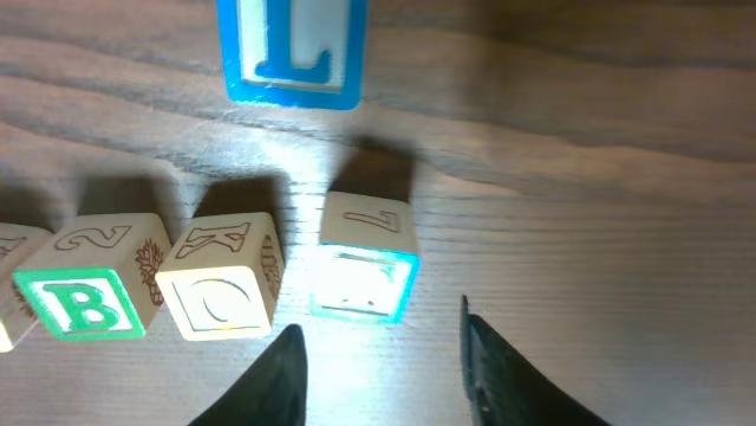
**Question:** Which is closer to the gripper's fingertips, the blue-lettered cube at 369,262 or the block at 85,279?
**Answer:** the blue-lettered cube

